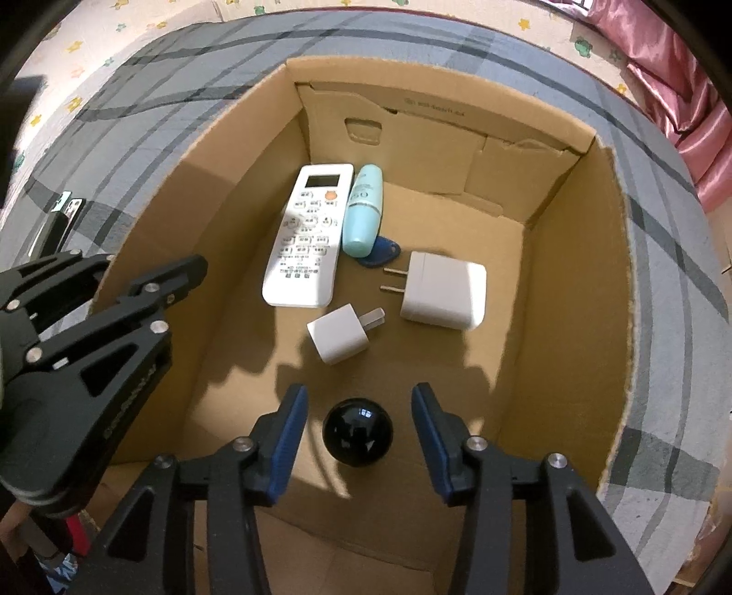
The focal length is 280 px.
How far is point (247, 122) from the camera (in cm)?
13.2
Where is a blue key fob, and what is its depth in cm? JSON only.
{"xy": [382, 256], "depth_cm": 19.6}
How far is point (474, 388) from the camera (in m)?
0.171
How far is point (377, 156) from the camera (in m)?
0.203
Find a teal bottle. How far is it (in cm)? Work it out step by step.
Position in the image: (363, 211)
Endpoints: (346, 208), (382, 214)
Span in pixels = sqrt((382 - 346)^2 + (214 - 208)^2) = 36 px
True span ≈ 2.6 cm
Depth = focal length * true span / span in pixels = 280 * 2.6 / 36 = 20.2 cm
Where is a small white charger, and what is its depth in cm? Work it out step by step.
Position in the image: (338, 336)
Endpoints: (315, 347), (384, 312)
Span in pixels = sqrt((384 - 315)^2 + (347 - 312)^2) = 77 px
True span ≈ 4.5 cm
Depth = focal length * true span / span in pixels = 280 * 4.5 / 77 = 16.4 cm
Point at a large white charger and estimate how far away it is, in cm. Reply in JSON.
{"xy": [446, 295], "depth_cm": 16.2}
